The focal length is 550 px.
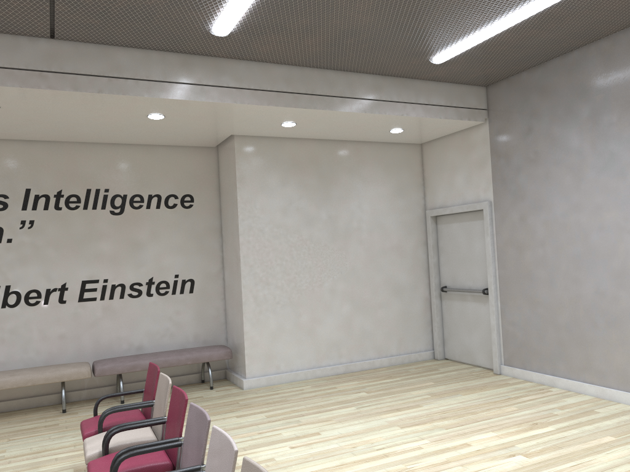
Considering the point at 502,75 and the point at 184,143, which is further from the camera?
the point at 184,143

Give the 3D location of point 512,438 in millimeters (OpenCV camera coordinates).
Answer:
(1819, 1866, 5034)

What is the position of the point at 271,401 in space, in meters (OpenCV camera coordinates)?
(-0.55, 2.05, 6.78)

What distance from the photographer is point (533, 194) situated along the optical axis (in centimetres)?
694

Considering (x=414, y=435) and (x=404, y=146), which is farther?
(x=404, y=146)

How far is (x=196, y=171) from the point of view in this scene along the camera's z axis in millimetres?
8205

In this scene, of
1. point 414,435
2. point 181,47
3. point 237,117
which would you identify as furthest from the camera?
point 237,117

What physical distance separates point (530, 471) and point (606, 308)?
8.49 ft

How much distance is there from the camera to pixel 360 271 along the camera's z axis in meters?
8.37

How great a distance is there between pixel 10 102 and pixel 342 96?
3615 mm

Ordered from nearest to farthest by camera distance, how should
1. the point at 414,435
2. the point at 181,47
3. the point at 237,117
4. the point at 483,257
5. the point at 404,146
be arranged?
the point at 414,435 → the point at 181,47 → the point at 237,117 → the point at 483,257 → the point at 404,146

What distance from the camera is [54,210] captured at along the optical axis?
7.35m

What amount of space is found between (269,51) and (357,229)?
3.33 metres

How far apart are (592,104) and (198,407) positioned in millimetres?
5379

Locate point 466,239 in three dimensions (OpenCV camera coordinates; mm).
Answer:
(2270, 43, 8167)

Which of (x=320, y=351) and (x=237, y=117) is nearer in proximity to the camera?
(x=237, y=117)

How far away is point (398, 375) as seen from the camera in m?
7.76

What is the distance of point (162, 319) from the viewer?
788 cm

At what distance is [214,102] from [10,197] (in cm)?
326

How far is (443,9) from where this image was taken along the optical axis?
5060 mm

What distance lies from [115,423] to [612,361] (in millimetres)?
5160

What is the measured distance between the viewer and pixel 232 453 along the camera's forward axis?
2.62 m

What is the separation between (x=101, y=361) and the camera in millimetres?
7134
